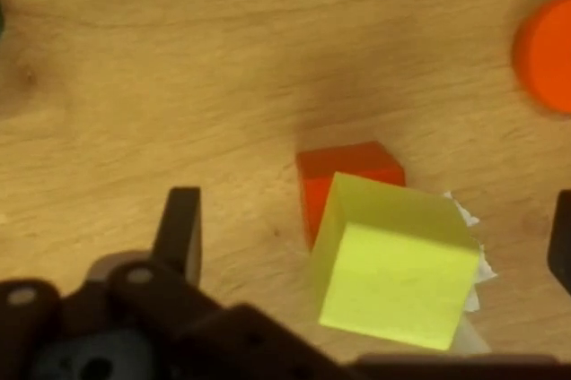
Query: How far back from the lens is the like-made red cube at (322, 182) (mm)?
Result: The depth is 183 mm.
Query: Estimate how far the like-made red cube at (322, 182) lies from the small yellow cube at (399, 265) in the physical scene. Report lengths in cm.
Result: Straight line: 3.7 cm.
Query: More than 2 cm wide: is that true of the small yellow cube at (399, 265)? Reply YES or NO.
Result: YES
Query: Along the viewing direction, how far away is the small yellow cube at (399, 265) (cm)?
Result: The small yellow cube at (399, 265) sits about 15.3 cm away.
